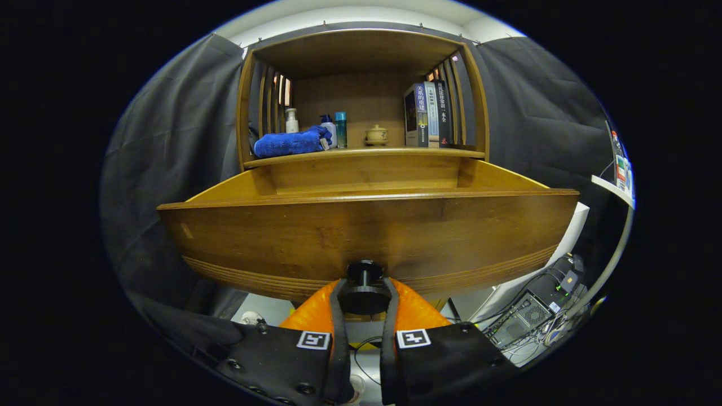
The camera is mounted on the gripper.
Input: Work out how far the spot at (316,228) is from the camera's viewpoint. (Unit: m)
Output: 0.139 m.
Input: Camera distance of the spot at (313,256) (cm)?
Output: 15.0 cm.
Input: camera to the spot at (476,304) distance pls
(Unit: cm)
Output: 52.7 cm.
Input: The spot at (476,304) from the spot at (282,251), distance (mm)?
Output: 733 mm.
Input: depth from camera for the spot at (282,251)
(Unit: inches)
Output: 5.8 in.
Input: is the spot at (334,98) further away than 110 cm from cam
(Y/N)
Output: N.
